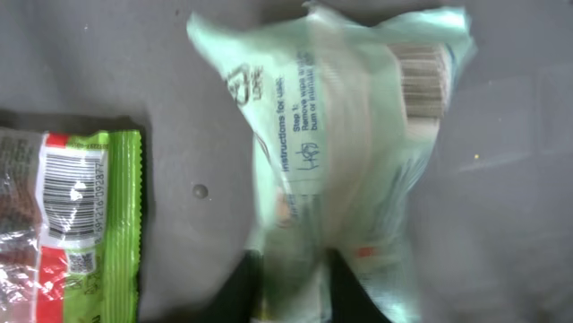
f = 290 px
Which direction in the picture, left or right, would the white barcode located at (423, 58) travel if it were pushed directly toward the gripper?
left
If a hook dragged the white barcode horizontally until it lined up with the picture's centre, would it move right or left?
left
